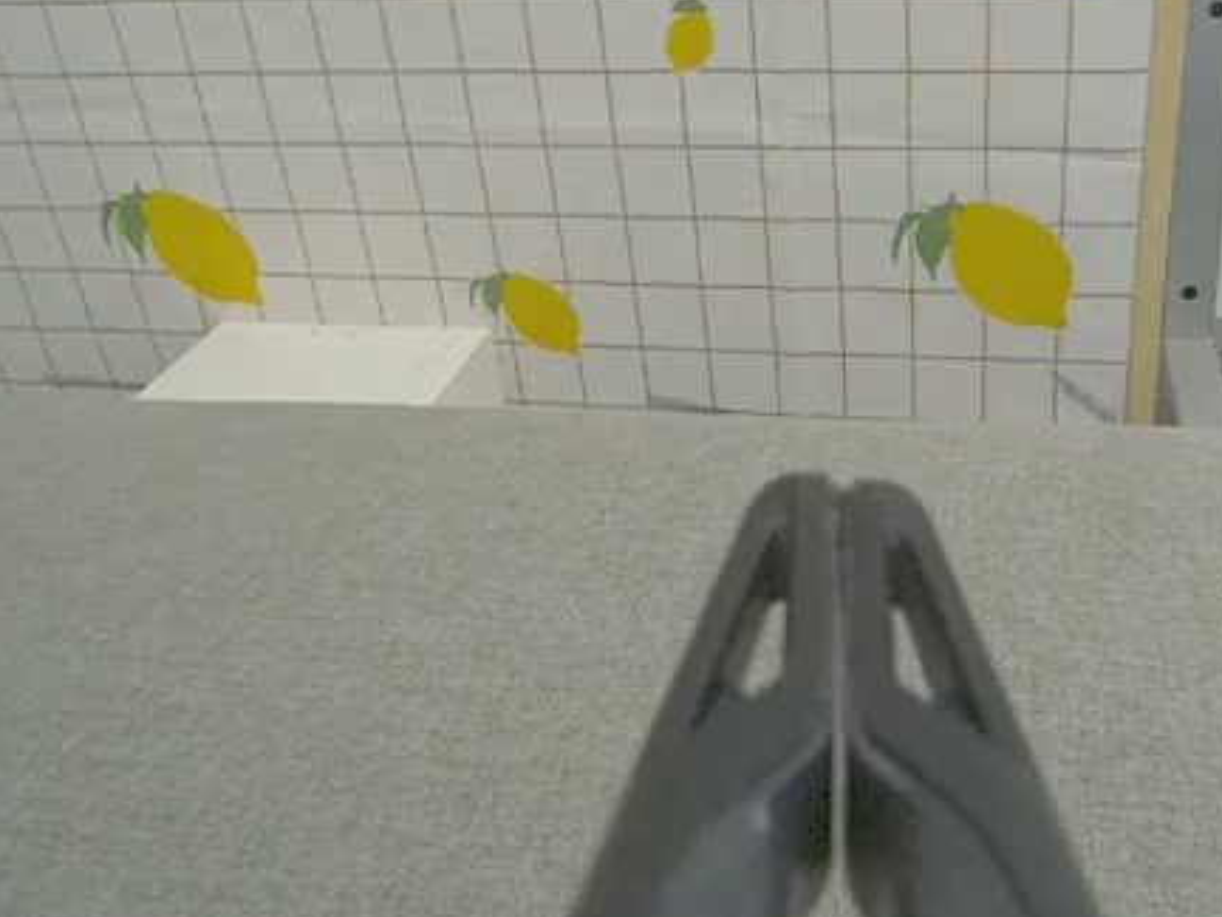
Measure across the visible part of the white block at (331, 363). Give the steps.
Physical size ≈ 23.9 cm
Endpoints: (177, 361), (497, 367)
Apparent size = √((497 − 177)² + (367 − 361)²) = 320 px
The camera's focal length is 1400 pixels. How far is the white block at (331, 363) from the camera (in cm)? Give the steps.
Distance = focal length × physical size / apparent size = 1400 × 23.9 / 320 = 104.6 cm
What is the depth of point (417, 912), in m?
0.276
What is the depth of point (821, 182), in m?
0.922
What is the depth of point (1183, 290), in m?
1.087
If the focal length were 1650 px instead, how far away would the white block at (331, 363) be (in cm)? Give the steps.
Distance = focal length × physical size / apparent size = 1650 × 23.9 / 320 = 123.2 cm
